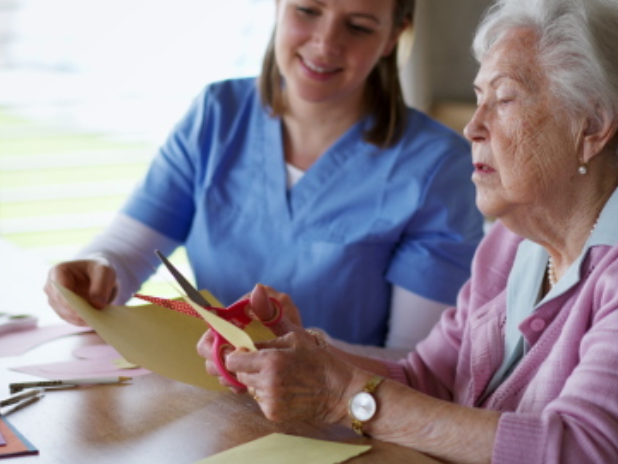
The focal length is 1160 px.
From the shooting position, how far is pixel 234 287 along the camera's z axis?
217 centimetres

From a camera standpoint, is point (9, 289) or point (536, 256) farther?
point (9, 289)

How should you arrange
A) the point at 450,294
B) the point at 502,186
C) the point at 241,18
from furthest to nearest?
the point at 241,18 > the point at 450,294 > the point at 502,186

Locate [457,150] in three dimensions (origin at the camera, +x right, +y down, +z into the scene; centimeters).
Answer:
(27, -15, 206)

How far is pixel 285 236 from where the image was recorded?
212 centimetres

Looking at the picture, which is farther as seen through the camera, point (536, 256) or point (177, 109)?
point (177, 109)

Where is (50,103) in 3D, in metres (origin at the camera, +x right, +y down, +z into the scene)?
(-0.84, -0.42, 3.81)

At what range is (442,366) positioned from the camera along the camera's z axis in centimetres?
171

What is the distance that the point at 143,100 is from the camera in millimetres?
3904

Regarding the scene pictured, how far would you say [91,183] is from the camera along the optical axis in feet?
13.6

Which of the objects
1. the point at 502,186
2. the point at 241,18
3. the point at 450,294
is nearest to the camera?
the point at 502,186

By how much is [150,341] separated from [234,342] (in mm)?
212

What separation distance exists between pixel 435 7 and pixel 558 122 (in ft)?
7.66

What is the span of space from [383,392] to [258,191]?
0.91 m

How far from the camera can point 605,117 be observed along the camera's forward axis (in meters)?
1.41

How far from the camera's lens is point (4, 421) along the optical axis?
137 centimetres

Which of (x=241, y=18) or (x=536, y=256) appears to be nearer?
(x=536, y=256)

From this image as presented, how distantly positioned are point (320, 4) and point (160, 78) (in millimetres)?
1907

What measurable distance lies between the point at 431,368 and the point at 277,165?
59 centimetres

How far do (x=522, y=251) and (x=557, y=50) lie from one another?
1.09ft

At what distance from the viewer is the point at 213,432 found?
4.36 feet

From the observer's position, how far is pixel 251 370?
1.35 m

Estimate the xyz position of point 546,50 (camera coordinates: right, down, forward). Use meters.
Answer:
(0.30, -0.23, 1.43)
